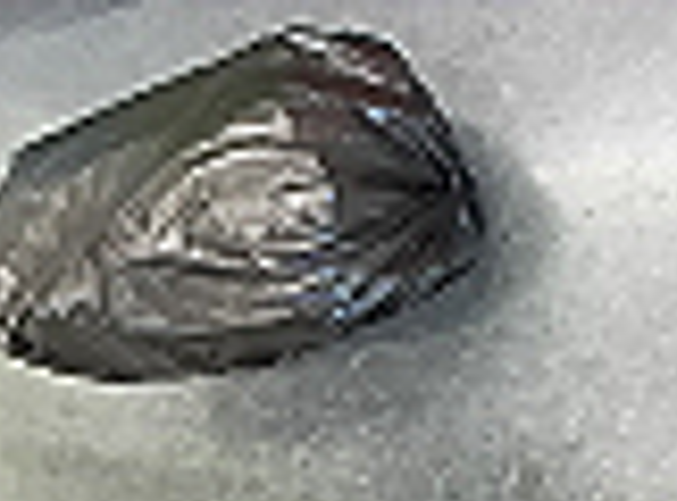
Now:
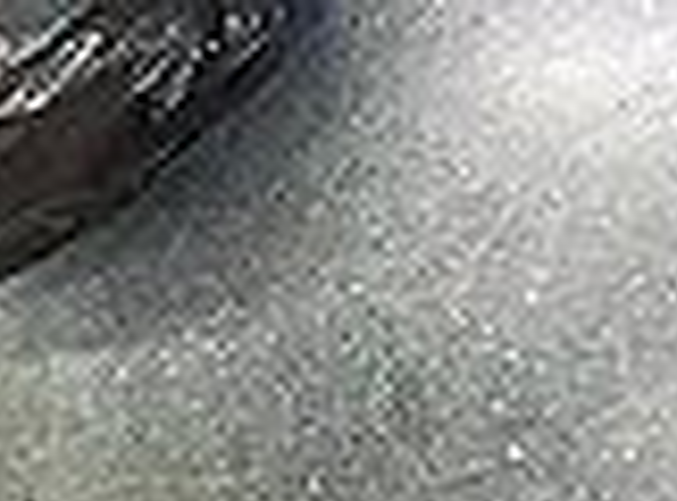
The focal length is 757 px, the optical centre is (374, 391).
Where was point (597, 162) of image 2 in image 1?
[671, 349]
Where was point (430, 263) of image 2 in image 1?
[553, 399]
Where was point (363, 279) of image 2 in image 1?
[503, 404]
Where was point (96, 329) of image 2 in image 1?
[278, 418]
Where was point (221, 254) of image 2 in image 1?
[393, 374]
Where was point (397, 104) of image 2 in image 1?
[533, 293]
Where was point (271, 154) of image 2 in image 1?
[439, 313]
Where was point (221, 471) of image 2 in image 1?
out of view
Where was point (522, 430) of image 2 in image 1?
out of view
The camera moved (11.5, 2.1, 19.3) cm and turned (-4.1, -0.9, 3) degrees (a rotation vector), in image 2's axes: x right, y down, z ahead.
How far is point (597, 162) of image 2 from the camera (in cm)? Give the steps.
In image 1: (671, 349)
Lens distortion: small
Corrected for the turn = (671, 349) rotated by (4.1, 0.9, -3) degrees = (683, 278)
Parallax in y = 278 - 162 = 116 px
Pixels from centre = 278 - 391 = -113 px
Depth = (focal length * move down - pixels from centre * move ahead) / parallax = (757 * 2.1 - (-113) * 19.3) / 116 = (1589.7 - (-2180.9)) / 116 = 3770.6 / 116 = 32.5 cm
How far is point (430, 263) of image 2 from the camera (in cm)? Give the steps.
In image 1: (553, 399)
Lens distortion: small
Corrected for the turn = (553, 399) rotated by (4.1, 0.9, -3) degrees = (565, 335)
Parallax in x = 565 - 430 = 135 px
Pixels from centre = 565 - 374 = 191 px
Depth = (focal length * move right - pixels from centre * move ahead) / parallax = (757 * 11.5 - 191 * 19.3) / 135 = (8705.5 - 3686.3) / 135 = 5019.2 / 135 = 37.2 cm
